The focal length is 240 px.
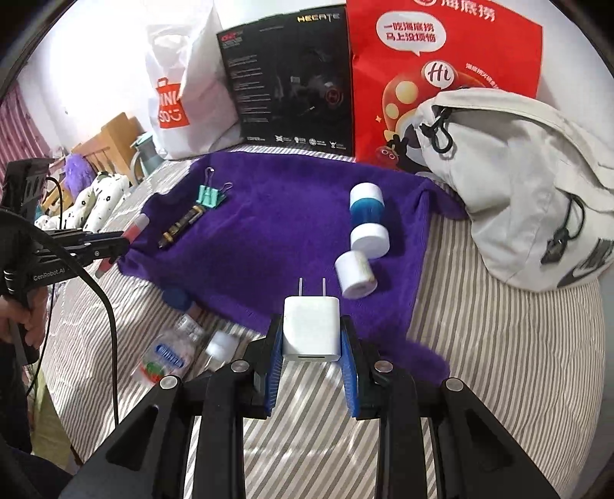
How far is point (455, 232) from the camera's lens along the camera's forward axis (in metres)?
0.237

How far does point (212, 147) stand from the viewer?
1.265 feet

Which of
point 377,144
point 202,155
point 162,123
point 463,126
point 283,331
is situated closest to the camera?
point 283,331

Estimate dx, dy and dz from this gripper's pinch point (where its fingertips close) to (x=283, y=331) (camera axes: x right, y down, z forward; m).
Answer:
(-0.014, -0.004, -0.025)

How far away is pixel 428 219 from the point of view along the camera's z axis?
207mm

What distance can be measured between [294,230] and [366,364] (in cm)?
19.3

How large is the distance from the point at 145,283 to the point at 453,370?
1.149 feet

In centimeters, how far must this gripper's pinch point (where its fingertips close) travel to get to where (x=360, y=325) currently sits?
7.3

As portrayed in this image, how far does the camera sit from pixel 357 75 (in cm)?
21.5

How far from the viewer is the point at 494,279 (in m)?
0.198

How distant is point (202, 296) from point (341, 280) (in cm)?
12.1

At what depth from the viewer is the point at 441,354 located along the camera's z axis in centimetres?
16.7

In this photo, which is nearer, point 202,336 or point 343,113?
point 202,336

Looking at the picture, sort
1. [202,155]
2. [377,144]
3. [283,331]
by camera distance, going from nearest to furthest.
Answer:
[283,331], [377,144], [202,155]

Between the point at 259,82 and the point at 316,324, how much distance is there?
359 millimetres

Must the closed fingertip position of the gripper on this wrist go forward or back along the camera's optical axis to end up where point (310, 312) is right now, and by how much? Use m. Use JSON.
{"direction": "back", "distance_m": 0.021}

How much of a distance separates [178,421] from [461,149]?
25.0 cm

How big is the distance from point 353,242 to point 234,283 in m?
0.122

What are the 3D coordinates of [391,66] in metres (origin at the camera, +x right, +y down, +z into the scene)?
(0.088, -0.215, 0.184)

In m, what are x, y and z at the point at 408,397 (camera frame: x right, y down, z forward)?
(0.031, 0.043, 0.062)

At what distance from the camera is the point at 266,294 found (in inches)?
8.49

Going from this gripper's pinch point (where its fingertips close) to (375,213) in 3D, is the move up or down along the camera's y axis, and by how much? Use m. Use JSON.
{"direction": "up", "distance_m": 0.081}

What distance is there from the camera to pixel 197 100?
0.956ft

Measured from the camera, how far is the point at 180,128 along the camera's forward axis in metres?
0.328

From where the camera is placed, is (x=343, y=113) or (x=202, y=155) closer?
(x=343, y=113)

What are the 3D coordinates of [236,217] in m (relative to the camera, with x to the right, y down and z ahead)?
(-0.093, -0.054, 0.280)

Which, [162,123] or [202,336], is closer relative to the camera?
[202,336]
